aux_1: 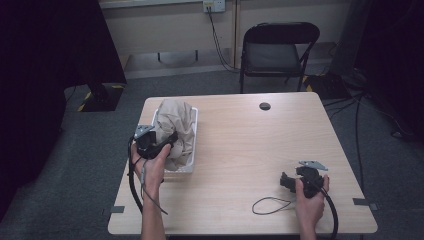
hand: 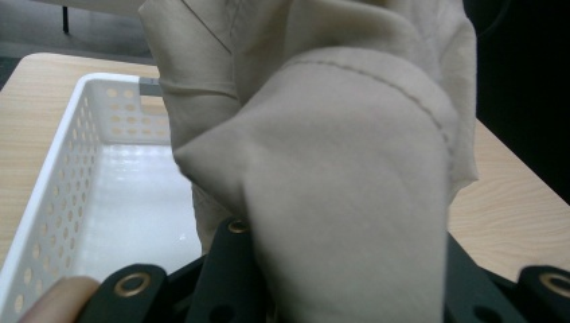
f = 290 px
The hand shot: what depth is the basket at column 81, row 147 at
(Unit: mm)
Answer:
241 millimeters
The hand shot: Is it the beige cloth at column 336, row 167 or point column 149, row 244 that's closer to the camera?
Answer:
the beige cloth at column 336, row 167
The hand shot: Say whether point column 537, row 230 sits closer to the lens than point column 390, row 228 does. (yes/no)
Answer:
no
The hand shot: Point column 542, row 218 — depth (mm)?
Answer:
443 millimeters
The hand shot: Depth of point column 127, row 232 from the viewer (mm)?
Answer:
247 millimeters
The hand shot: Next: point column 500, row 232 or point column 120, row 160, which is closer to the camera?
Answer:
point column 120, row 160
